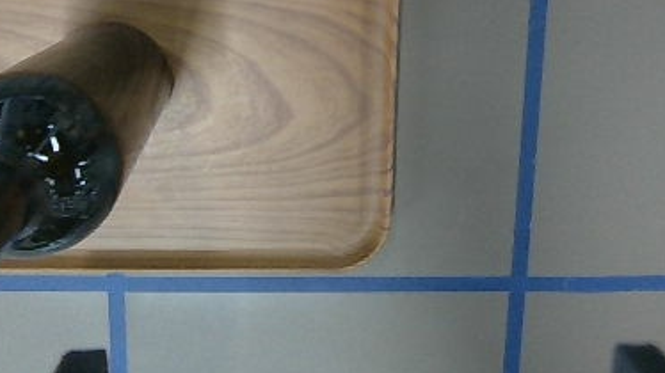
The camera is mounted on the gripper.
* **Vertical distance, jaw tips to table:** 31.1 centimetres
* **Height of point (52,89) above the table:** 15.7 centimetres
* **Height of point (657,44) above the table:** 0.0 centimetres
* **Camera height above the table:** 45.5 centimetres
